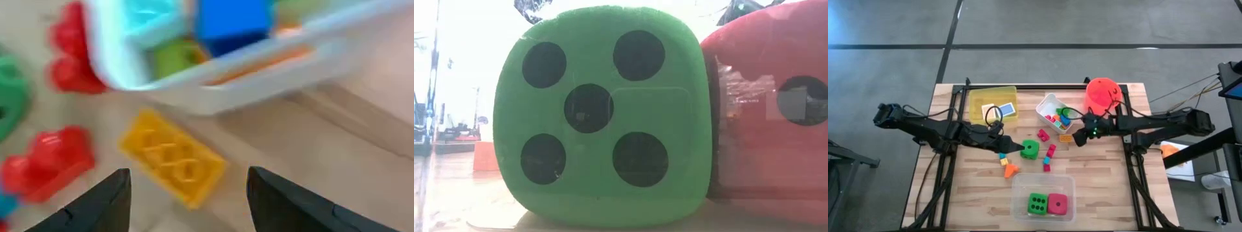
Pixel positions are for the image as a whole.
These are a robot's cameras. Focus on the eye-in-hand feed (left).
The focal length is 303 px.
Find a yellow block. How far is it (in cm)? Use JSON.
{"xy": [173, 157], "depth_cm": 17.7}
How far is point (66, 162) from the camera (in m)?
0.204
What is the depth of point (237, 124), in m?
0.188
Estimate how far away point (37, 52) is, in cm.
27.2
